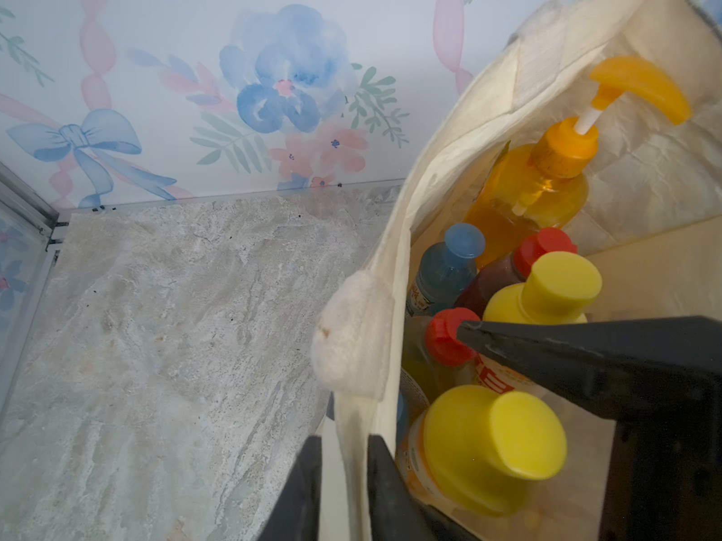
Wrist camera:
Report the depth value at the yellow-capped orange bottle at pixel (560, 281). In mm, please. The yellow-capped orange bottle at pixel (560, 281) lies at roughly 149mm from the camera.
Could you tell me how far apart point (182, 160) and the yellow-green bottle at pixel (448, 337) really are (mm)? The yellow-green bottle at pixel (448, 337) lies at a distance from point (182, 160) of about 429mm.
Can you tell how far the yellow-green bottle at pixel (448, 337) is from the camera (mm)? The yellow-green bottle at pixel (448, 337) has a depth from the camera of 173mm.
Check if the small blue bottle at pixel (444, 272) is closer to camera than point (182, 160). yes
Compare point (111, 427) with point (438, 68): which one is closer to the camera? Of the two, point (111, 427) and point (438, 68), the one nearest the camera is point (111, 427).
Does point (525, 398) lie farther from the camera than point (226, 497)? no
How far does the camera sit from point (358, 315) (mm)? Point (358, 315) lies at roughly 92mm from the camera.
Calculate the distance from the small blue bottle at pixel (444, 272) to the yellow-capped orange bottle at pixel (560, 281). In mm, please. The estimated distance from the yellow-capped orange bottle at pixel (560, 281) to the small blue bottle at pixel (444, 272) is 116mm.
